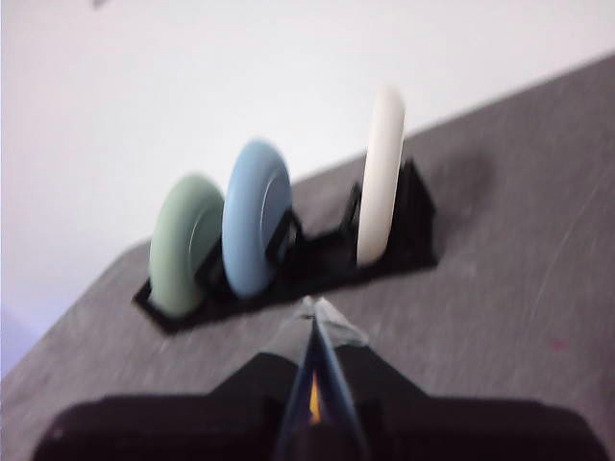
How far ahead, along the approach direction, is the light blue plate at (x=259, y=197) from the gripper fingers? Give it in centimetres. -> 33 cm
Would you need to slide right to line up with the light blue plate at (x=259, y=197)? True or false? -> false
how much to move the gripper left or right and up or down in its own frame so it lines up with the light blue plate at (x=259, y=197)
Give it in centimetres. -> left: 6 cm and down: 6 cm
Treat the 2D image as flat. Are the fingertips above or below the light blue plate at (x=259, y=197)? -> below
